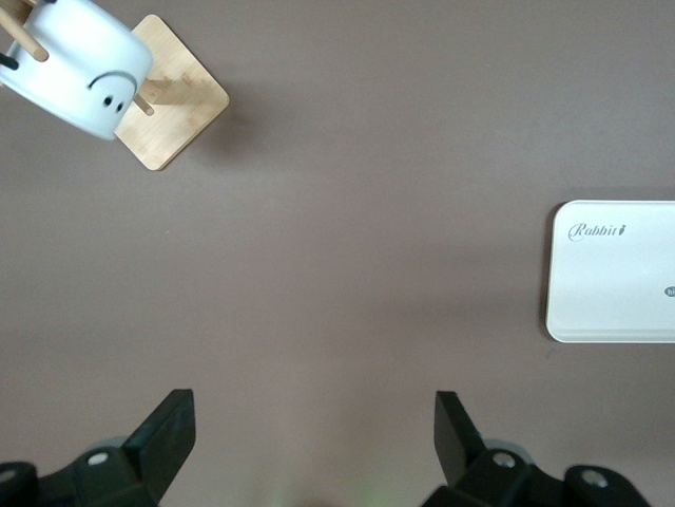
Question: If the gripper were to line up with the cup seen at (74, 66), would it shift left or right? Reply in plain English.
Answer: The cup seen at (74, 66) lies to the gripper's left.

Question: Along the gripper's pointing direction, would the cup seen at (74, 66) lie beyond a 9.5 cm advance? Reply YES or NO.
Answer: YES

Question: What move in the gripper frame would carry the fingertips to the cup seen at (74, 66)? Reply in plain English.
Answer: The hand-frame displacement from the fingertips to the cup seen at (74, 66) is 19.8 cm left, 19.7 cm up and 16.9 cm forward.

